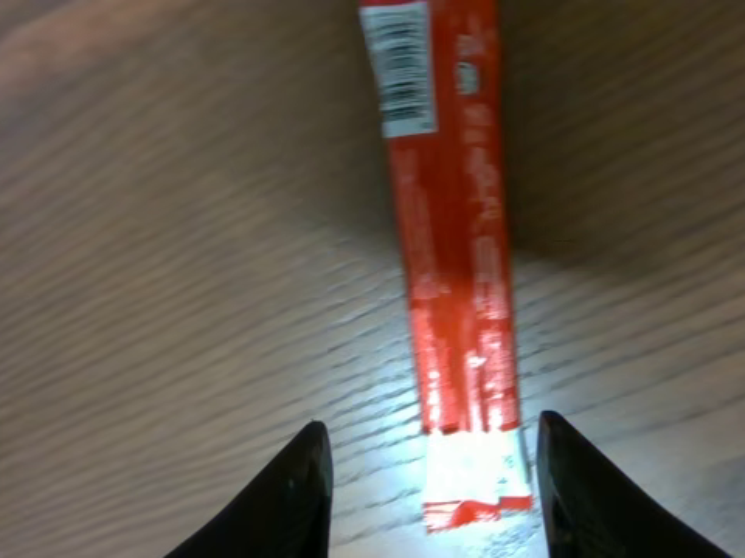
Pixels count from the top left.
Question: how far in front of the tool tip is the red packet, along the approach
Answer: About 5.8 centimeters, forward only.

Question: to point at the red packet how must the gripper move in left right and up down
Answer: Translate 0.2 centimeters right and 7.3 centimeters up.

